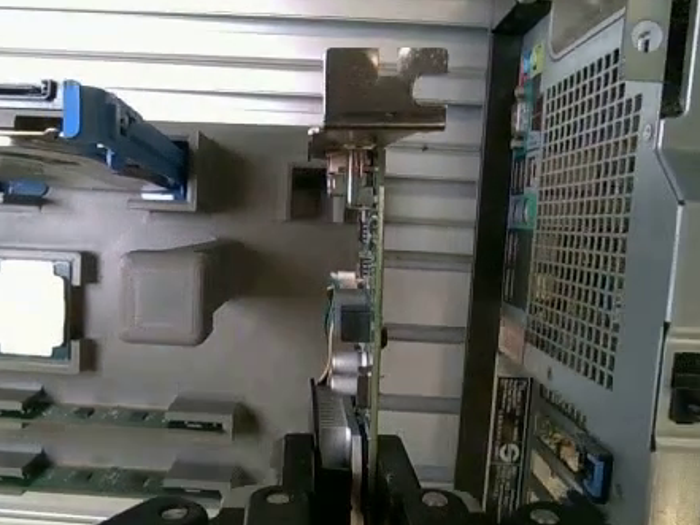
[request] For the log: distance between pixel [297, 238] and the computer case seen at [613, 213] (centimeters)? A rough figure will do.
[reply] 17 cm.
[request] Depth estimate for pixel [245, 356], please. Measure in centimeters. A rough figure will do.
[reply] 33 cm.
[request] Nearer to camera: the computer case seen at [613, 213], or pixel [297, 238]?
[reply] The computer case seen at [613, 213].
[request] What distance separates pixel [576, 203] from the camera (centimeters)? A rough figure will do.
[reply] 24 cm.
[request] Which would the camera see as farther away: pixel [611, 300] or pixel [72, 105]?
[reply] Pixel [611, 300].
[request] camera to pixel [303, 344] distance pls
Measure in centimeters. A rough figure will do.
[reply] 34 cm.
